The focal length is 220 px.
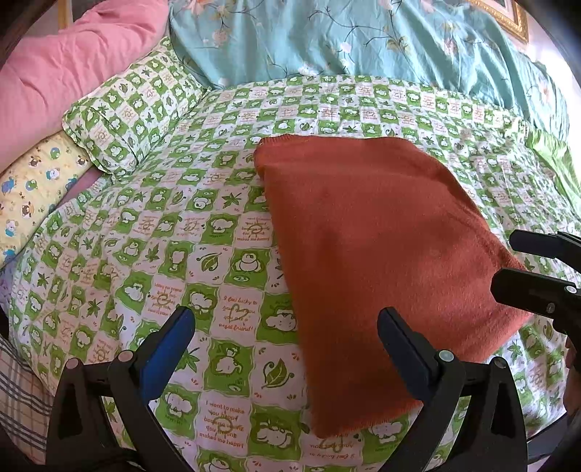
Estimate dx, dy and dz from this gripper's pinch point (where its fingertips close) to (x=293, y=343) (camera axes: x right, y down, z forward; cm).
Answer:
(0.6, 4.0, 2.8)

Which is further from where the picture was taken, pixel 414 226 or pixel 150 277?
pixel 150 277

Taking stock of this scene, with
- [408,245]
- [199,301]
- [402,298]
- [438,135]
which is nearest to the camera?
[402,298]

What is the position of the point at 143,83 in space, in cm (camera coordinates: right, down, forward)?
(-29.8, -33.8, 30.8)

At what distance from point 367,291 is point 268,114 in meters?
0.385

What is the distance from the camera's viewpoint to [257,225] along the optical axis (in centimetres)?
23.7

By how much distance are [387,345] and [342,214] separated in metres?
0.120

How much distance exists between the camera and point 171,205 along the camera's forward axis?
27.2cm

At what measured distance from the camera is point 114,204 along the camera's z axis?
28.5cm

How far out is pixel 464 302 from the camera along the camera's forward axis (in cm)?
12.9

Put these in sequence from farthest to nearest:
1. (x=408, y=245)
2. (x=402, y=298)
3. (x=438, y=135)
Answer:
(x=438, y=135)
(x=408, y=245)
(x=402, y=298)

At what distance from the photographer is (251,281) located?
0.196 m

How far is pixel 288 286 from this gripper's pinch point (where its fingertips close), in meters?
0.033

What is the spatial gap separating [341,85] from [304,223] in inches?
16.22

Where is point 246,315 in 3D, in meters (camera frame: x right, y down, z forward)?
(-0.032, 0.058, 0.176)

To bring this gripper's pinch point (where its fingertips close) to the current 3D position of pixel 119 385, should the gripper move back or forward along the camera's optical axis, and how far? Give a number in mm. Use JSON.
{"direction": "back", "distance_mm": 85}

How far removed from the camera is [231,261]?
0.694ft

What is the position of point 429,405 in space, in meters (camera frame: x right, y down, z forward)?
(0.045, 0.050, 0.045)

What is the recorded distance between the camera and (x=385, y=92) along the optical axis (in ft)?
1.235

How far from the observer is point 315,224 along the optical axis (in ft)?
0.598

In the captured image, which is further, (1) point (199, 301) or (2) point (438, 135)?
(2) point (438, 135)

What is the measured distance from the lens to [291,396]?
0.430 feet

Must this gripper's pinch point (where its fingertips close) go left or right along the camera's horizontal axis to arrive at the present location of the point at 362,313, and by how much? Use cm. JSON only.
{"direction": "right", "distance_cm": 5.0}

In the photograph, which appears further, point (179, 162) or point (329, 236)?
point (179, 162)

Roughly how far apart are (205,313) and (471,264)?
23.7cm

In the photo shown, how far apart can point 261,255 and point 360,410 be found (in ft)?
0.516

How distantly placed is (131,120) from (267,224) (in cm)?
37.3
